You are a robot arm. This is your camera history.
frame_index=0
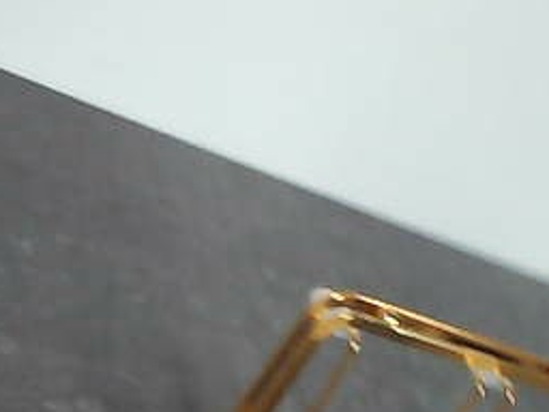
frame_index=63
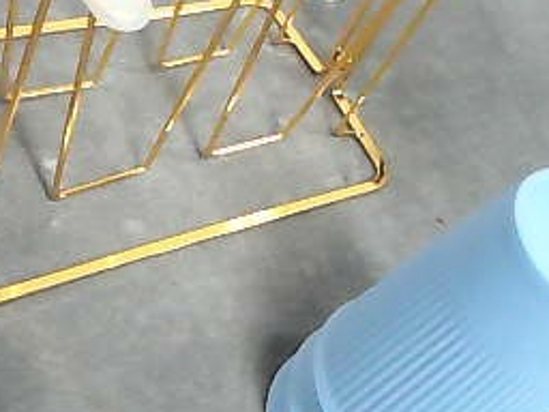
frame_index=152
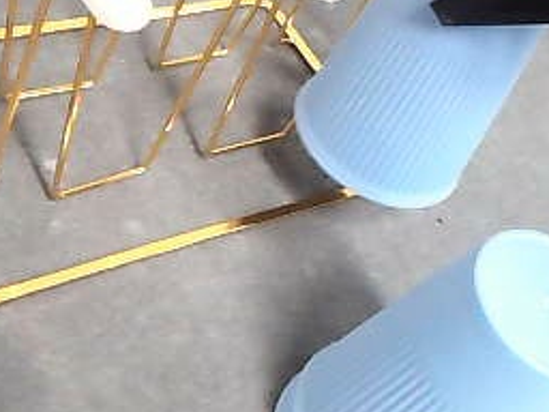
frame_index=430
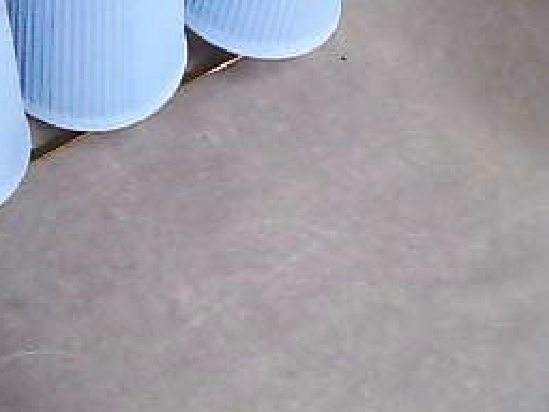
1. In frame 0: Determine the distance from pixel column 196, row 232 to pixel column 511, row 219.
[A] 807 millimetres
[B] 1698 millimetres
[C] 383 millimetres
[C]
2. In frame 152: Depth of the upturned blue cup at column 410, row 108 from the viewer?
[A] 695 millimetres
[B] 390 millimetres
[B]
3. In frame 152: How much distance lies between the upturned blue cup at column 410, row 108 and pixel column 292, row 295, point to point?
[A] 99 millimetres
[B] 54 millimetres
[A]
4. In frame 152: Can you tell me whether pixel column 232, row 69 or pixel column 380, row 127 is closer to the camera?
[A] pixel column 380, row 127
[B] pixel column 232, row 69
[A]
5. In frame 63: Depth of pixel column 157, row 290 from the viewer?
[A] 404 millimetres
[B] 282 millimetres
[A]
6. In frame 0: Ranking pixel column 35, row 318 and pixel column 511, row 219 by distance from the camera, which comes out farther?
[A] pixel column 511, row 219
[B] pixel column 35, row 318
[A]
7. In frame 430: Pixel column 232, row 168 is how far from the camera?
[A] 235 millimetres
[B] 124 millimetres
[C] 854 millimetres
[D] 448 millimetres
[D]
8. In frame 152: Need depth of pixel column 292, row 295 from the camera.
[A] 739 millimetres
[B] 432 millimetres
[B]
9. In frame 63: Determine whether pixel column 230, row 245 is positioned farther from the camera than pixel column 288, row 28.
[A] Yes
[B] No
[B]
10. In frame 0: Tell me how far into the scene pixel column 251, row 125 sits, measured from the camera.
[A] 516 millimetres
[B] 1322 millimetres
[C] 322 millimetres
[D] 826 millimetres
[D]
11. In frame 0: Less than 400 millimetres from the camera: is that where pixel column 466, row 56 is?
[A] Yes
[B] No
[B]
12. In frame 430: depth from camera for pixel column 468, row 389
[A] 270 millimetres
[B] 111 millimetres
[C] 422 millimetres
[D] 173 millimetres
[C]
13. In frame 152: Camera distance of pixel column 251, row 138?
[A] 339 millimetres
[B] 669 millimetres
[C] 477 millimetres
[C]
